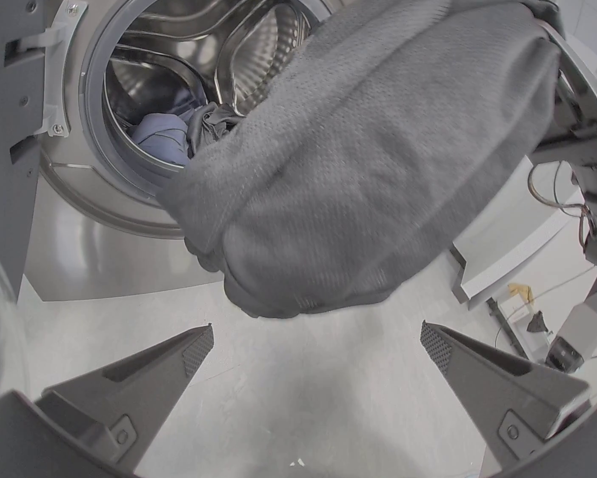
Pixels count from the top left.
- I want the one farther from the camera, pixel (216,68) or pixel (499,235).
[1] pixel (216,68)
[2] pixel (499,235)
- 2
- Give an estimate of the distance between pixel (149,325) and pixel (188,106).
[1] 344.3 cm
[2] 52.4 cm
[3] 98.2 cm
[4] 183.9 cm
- 2
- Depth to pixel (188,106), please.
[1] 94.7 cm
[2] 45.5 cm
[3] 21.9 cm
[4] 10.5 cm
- 2
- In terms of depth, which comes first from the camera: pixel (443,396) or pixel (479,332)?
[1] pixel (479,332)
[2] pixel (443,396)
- 2
